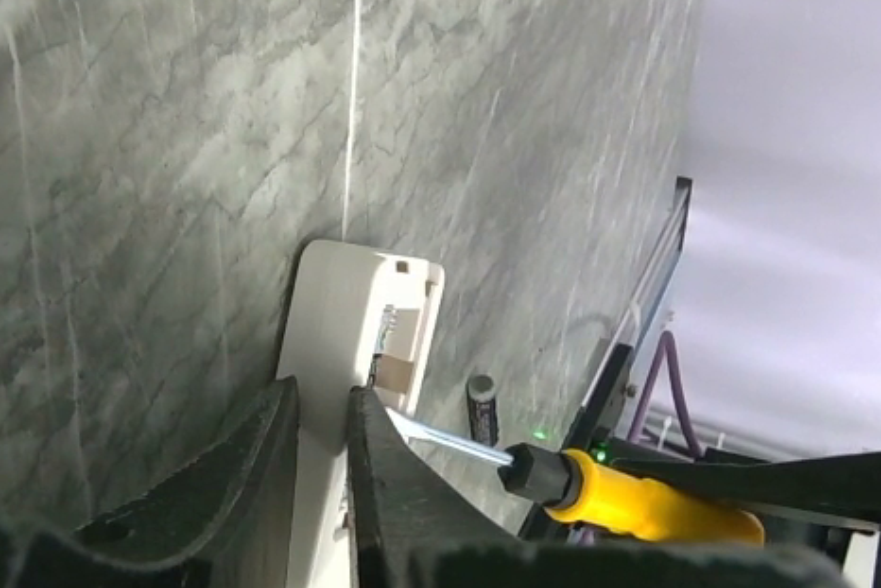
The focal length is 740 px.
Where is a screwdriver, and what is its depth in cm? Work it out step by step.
Pixel: (575, 488)
Endpoints: (565, 523), (581, 451)
Size in the image = sqrt((581 - 565)^2 + (523 - 451)^2) = 74 px
Actual size: about 1.9 cm
Depth = focal length * actual size / size in the image = 740 * 1.9 / 74 = 19.0 cm
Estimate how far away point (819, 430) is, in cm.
71.6
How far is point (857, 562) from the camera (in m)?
0.176
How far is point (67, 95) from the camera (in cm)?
9.9
